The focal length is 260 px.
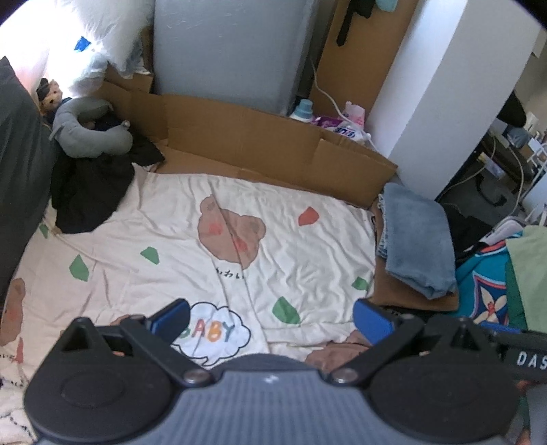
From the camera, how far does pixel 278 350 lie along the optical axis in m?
0.480

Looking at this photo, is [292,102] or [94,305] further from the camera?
[292,102]

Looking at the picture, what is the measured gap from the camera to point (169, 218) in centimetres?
58.9

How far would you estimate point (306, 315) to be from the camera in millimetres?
536

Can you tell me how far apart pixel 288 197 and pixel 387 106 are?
47.9 centimetres

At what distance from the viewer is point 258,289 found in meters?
0.547

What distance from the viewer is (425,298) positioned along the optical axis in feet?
1.864

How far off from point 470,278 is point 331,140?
575 mm

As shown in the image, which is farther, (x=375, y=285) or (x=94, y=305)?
(x=375, y=285)

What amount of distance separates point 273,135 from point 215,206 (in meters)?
0.273

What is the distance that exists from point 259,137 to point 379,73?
528mm

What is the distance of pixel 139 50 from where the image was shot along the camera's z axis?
49.4cm

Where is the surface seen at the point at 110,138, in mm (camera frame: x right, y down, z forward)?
(-427, -246, 524)

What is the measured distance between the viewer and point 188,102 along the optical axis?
659 millimetres

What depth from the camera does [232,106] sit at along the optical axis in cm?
65.5

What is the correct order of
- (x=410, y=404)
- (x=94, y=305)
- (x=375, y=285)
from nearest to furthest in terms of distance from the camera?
(x=410, y=404)
(x=94, y=305)
(x=375, y=285)

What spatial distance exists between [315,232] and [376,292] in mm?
227

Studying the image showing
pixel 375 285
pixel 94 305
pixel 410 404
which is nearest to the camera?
pixel 410 404

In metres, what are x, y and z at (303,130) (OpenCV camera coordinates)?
(0.083, -0.290, 0.666)

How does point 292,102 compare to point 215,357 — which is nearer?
point 215,357

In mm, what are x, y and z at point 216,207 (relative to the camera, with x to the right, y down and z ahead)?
(-148, -67, 640)

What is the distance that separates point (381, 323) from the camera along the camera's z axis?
0.318 ft

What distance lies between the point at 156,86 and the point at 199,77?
146 mm
